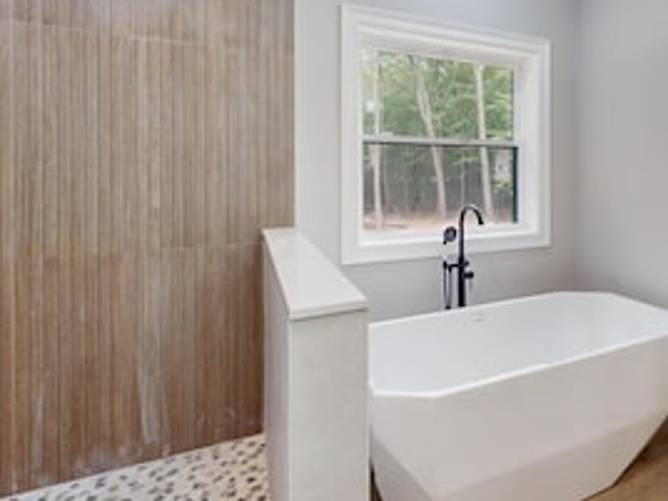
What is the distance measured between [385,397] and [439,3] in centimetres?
189

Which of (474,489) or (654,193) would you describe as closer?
(474,489)

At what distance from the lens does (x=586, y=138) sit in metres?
2.52

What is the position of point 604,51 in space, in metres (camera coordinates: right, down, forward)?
(1.50, -1.10, 2.31)

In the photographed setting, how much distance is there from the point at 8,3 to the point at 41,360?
4.22 feet

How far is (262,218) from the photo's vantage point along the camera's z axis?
232cm

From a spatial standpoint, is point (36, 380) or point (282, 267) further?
point (36, 380)

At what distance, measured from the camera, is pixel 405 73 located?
2470 millimetres

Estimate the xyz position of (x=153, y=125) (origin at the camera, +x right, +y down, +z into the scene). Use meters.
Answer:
(-0.67, -0.52, 2.14)

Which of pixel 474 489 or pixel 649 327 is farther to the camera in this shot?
pixel 649 327

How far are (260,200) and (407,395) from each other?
44.7 inches

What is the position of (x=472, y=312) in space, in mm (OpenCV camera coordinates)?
(706, 292, 2370)

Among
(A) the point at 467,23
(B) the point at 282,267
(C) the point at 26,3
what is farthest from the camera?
(A) the point at 467,23

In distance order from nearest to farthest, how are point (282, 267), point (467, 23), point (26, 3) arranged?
1. point (282, 267)
2. point (26, 3)
3. point (467, 23)

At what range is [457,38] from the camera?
2.36m

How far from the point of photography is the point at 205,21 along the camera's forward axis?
6.92 feet

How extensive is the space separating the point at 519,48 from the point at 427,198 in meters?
0.99

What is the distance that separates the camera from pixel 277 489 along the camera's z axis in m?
1.50

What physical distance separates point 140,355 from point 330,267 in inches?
45.0

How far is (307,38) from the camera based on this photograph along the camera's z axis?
221 centimetres

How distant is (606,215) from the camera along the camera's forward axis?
245 centimetres

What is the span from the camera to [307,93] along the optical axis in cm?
226

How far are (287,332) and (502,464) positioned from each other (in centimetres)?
97
